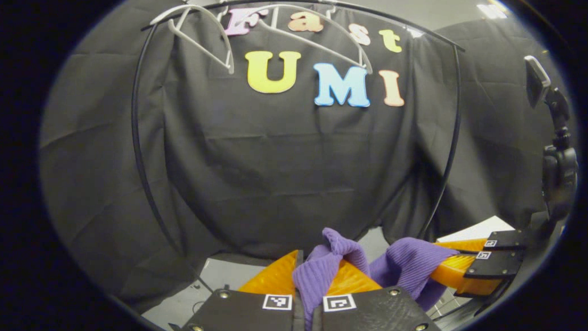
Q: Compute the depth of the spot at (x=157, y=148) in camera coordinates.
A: roughly 0.798 meters
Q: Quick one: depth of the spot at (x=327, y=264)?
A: roughly 0.102 meters
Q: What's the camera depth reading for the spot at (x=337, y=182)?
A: roughly 0.998 meters
